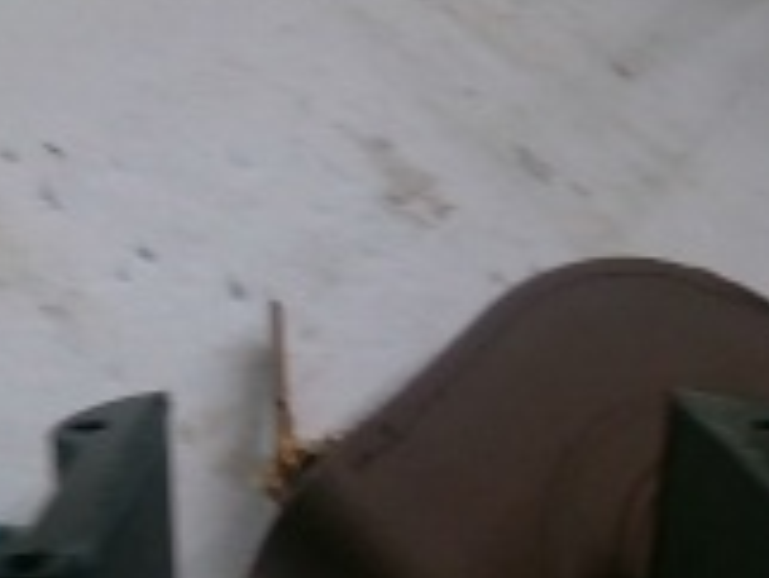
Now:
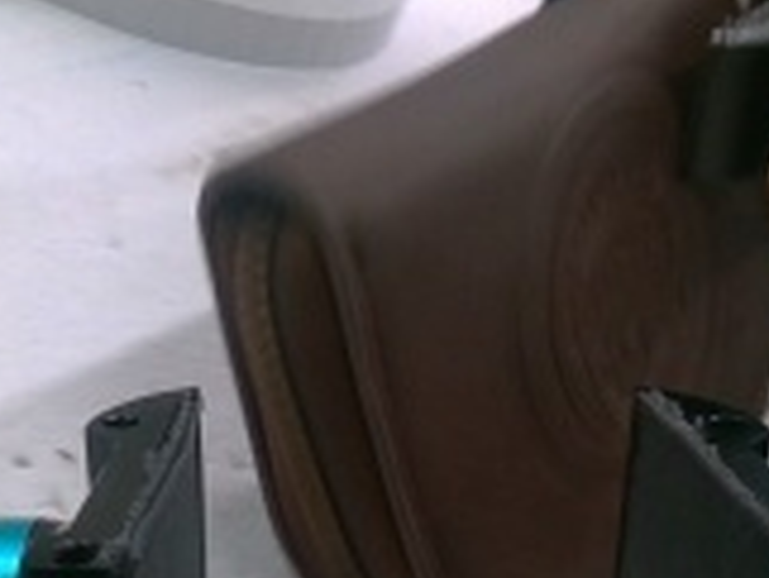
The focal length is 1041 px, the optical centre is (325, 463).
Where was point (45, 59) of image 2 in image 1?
out of view
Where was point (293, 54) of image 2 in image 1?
out of view
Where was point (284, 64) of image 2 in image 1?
out of view
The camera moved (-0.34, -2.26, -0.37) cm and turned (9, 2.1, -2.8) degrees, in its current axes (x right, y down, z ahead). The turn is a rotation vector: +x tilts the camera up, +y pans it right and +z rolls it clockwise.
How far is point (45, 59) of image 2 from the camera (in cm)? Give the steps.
Match in image 1: out of view, so can't triangulate
Depth by eye ≈ 23.9 cm
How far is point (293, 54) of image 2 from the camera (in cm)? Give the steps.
Match in image 1: out of view, so can't triangulate
Depth by eye ≈ 28.5 cm
